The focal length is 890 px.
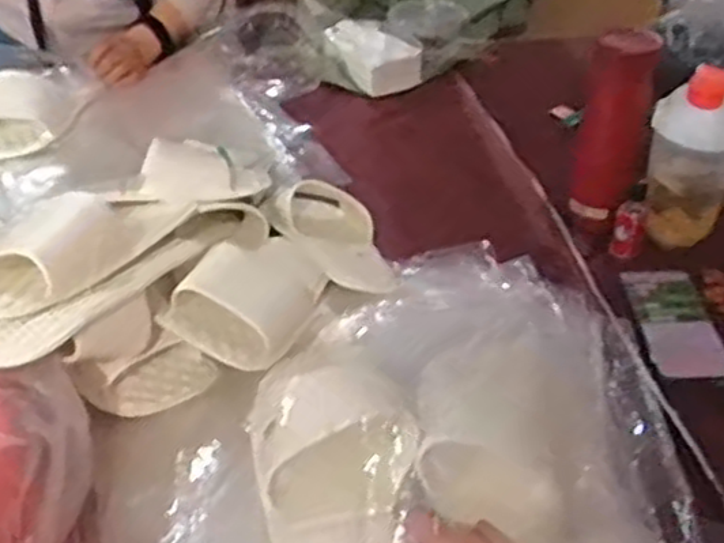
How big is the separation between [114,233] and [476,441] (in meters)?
0.348

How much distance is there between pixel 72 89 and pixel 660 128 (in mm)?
779

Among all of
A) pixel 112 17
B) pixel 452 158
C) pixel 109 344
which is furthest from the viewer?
pixel 112 17

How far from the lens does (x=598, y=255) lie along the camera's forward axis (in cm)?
104.0

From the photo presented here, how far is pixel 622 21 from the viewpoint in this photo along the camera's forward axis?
274.8 cm

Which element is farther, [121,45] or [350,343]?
[121,45]

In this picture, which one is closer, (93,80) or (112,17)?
(93,80)

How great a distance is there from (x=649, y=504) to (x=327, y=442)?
25.7 cm

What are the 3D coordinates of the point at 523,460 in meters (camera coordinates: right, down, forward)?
(0.120, 0.141, 0.656)

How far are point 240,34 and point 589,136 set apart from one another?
0.576 meters

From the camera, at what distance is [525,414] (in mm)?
701

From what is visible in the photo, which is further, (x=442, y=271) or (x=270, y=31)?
(x=270, y=31)

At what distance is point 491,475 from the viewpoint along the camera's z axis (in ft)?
2.081

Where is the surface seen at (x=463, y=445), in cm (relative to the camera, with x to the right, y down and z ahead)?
(7.2, 12.4, 62.8)

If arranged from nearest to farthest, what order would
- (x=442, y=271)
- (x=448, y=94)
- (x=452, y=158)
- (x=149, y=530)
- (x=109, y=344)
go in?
(x=149, y=530)
(x=109, y=344)
(x=442, y=271)
(x=452, y=158)
(x=448, y=94)

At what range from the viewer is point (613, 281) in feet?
3.029

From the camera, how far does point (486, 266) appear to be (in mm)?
920

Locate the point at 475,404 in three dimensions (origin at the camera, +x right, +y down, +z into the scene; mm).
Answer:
(88, 103, 681)

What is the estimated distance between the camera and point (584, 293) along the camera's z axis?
888 mm

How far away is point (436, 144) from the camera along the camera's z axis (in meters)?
1.223

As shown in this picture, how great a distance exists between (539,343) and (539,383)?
5.7 cm

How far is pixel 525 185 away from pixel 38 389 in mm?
700

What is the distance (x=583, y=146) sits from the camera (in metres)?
1.432
